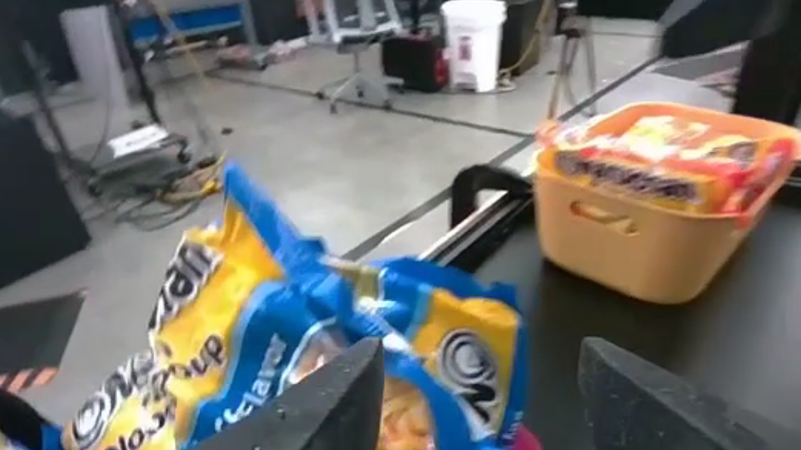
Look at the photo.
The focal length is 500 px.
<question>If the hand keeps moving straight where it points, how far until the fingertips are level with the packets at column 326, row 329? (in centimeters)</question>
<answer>Looks like 2.2 cm.</answer>
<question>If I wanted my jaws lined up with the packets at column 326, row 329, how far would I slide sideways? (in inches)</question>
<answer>About 1.6 in to the left, I think.</answer>
